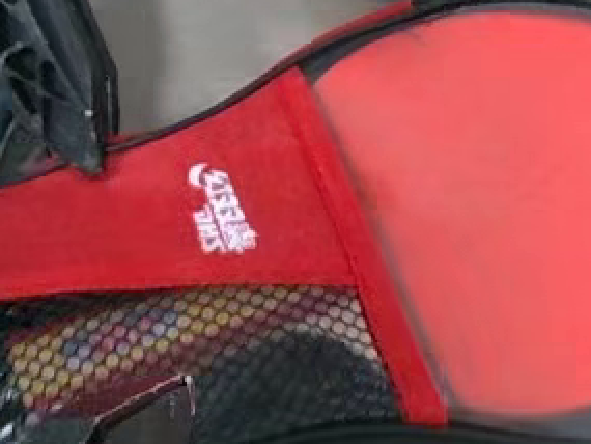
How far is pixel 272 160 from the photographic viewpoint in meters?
0.267

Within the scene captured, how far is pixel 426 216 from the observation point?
0.263 meters

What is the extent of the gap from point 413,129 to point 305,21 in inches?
2.64

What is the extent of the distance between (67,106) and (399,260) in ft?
0.367

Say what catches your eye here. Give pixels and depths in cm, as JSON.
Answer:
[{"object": "table tennis paddle", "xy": [542, 204], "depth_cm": 26.4}]

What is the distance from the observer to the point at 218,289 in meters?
0.247

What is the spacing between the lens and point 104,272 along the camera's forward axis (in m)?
0.249

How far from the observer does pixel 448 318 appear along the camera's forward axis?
246 mm

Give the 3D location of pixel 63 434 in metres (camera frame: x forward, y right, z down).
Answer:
(0.076, -0.021, 0.020)

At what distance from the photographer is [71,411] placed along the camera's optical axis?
8.3 centimetres

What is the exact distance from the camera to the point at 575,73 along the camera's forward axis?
0.941 feet

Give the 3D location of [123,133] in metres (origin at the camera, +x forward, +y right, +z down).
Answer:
(0.301, -0.060, -0.030)

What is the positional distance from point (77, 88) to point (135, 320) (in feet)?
0.240

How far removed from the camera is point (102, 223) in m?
0.257

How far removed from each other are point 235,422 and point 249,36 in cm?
15.1
